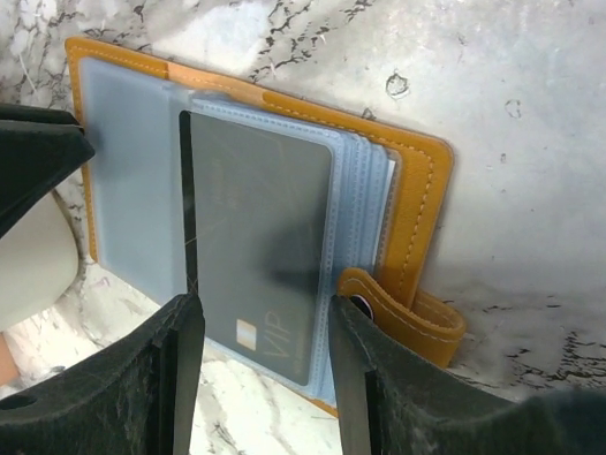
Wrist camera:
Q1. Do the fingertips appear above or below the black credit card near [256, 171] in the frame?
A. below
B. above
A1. A

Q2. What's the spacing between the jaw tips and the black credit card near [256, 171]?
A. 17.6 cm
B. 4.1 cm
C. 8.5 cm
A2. B

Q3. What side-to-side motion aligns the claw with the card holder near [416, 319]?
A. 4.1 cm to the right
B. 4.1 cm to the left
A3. A

